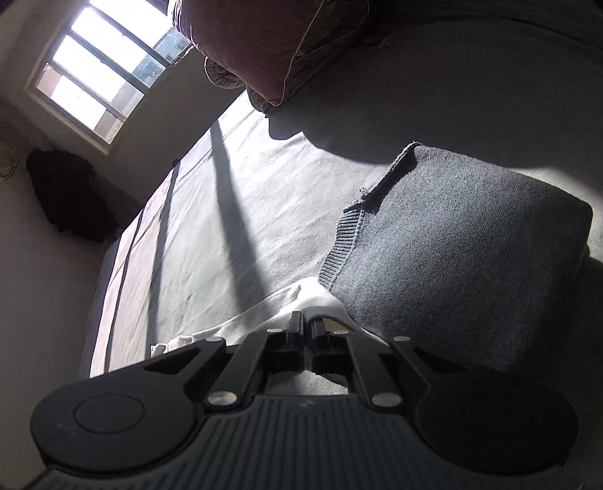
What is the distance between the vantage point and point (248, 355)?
79 millimetres

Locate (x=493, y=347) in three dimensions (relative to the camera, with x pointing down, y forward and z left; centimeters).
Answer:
(5.3, 12.1, -10.3)

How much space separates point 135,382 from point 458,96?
398 mm

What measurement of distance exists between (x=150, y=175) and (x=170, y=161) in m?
0.251

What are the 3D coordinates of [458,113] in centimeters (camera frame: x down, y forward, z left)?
(-16.4, 26.8, -18.4)

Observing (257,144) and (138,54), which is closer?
(257,144)

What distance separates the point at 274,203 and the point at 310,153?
0.337 feet

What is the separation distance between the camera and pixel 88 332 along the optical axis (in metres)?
1.129

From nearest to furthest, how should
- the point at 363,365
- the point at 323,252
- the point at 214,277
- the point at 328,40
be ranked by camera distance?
1. the point at 363,365
2. the point at 323,252
3. the point at 214,277
4. the point at 328,40

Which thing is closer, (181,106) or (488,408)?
(488,408)

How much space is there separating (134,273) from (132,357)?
409 millimetres

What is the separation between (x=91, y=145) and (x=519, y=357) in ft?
9.809

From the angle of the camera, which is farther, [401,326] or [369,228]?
[369,228]

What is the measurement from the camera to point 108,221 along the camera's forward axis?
6.803 feet

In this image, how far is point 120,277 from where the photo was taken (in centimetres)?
103.8

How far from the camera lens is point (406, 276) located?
177mm

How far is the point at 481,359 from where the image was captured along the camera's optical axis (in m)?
0.124

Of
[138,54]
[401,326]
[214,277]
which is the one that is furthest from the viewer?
[138,54]

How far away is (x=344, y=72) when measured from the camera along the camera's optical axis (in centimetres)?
52.9

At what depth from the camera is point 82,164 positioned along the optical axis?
1.883m

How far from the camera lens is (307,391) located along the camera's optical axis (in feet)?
0.763

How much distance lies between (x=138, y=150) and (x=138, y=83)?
25.16 inches

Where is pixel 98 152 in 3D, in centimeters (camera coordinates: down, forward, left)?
(-92.9, 200.0, 195.7)
